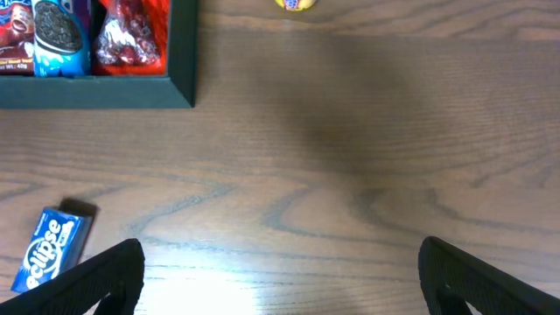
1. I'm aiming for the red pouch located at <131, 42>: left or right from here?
Left
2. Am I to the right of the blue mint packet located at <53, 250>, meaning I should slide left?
Yes
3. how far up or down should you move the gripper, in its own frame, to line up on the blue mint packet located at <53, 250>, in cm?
11.4 centimetres down
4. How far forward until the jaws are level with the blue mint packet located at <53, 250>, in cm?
Approx. 12.5 centimetres
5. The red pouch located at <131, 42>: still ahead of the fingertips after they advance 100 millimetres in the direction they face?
Yes
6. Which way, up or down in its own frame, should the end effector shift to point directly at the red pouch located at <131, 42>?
Up
